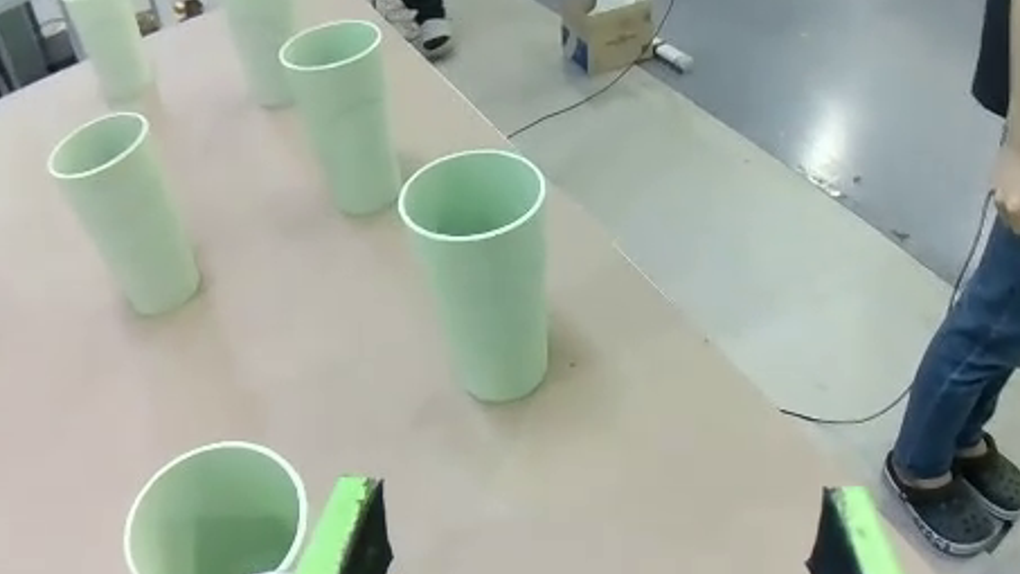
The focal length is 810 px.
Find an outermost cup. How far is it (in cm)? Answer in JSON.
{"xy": [361, 176], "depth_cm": 71.1}
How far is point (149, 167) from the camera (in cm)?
58.6
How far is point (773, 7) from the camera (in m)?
3.06
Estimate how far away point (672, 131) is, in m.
2.42
